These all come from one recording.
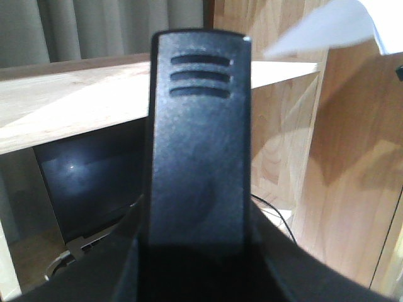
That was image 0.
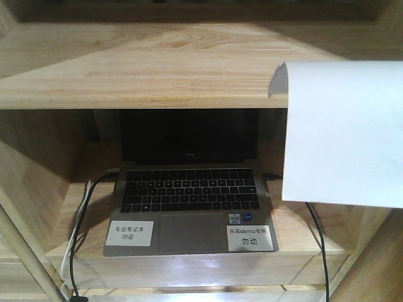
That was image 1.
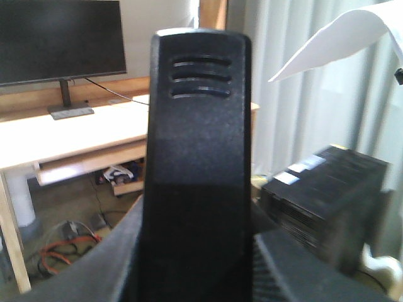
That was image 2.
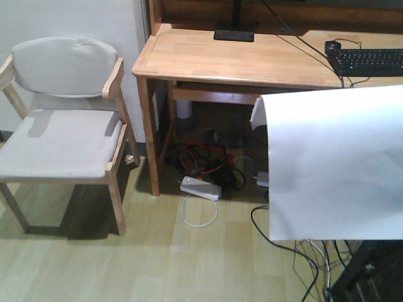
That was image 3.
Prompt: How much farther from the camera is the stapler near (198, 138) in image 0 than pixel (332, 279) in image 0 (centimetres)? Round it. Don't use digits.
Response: Two centimetres

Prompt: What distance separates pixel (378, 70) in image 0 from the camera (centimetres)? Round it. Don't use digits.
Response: Sixty-five centimetres

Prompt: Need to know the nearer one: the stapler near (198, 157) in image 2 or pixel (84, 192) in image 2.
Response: The stapler near (198, 157) in image 2

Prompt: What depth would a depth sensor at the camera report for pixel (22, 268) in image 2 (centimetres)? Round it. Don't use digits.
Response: One hundred eleven centimetres

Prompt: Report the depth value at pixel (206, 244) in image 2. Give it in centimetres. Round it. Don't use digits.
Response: Nine centimetres

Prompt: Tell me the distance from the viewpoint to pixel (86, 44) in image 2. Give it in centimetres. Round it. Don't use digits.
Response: One hundred twenty-nine centimetres

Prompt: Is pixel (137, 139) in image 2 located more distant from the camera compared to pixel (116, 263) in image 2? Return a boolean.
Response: True

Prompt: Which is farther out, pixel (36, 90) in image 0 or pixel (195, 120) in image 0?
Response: Pixel (36, 90) in image 0

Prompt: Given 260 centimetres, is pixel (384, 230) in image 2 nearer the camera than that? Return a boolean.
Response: True

